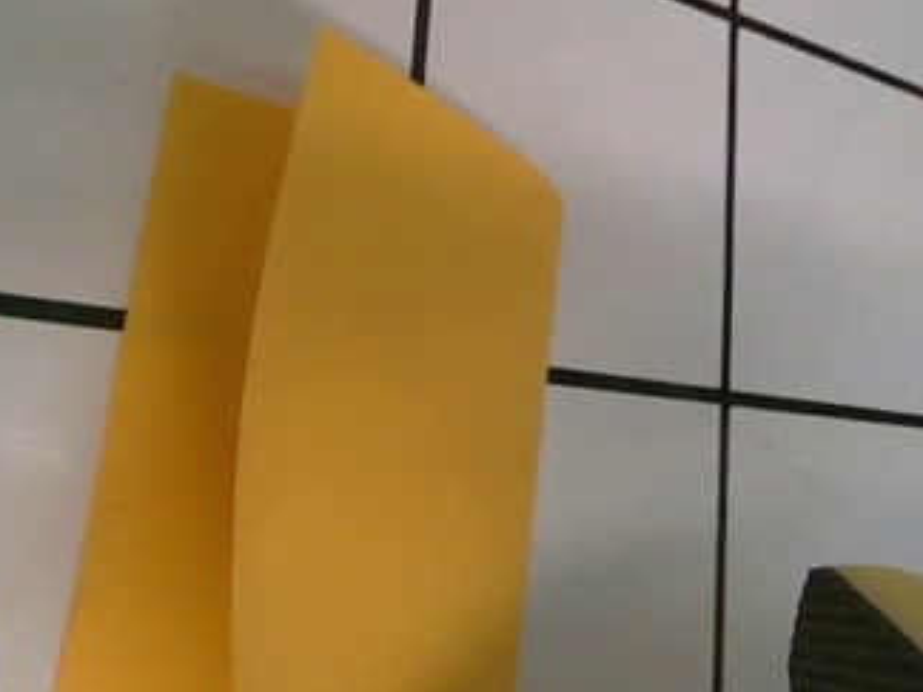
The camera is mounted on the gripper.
[request] If I'm the end effector, what's the offset to the thin orange-yellow paper sheet seen at 286,682 from my fingertips? Measure in mm. Answer in JSON. Use signs: + is right and down and forward.
[reply] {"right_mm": -18, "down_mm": 95, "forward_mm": 75}
